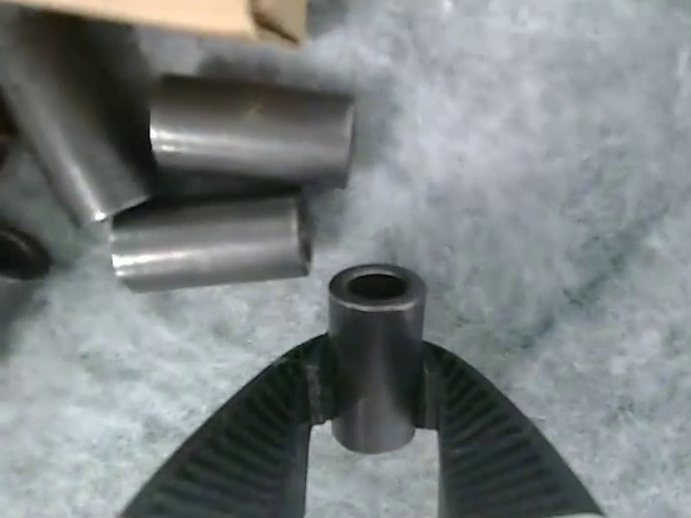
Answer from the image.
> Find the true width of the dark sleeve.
0.6 inches
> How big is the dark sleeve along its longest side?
1.5 inches
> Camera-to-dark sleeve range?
3.9 inches
